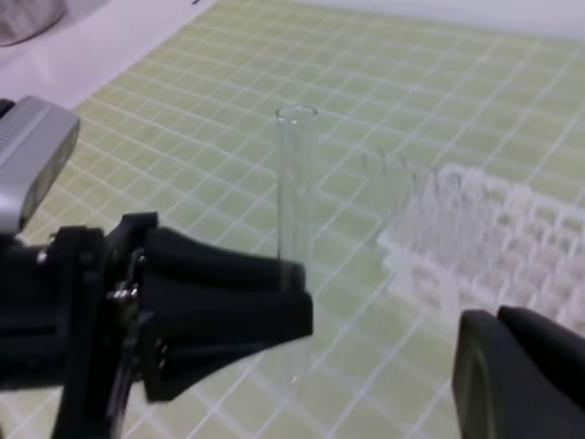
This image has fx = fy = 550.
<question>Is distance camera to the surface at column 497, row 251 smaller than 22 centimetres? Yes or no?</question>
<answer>No.</answer>
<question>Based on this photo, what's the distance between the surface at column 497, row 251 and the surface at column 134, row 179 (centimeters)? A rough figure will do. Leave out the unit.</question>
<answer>47</answer>
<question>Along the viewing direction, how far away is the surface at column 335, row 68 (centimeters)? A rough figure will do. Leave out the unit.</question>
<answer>77</answer>
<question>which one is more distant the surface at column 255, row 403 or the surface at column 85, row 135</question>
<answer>surface at column 85, row 135</answer>
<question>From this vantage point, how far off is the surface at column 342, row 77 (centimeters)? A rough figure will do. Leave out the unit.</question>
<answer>75</answer>
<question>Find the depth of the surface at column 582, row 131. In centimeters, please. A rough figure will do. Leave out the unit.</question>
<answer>57</answer>
